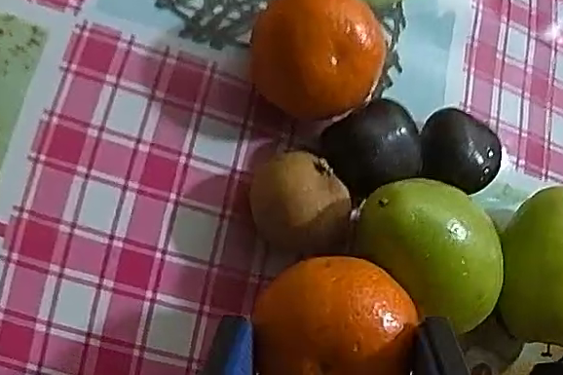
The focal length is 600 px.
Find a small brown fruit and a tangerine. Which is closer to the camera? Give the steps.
Small brown fruit: at (297, 194), depth ≈ 14.3 cm
Tangerine: at (335, 325), depth ≈ 11.2 cm
Compare the depths: 11.2 < 14.3
Answer: tangerine
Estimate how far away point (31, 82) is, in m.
0.143
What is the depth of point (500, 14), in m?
0.209
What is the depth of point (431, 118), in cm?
17.6
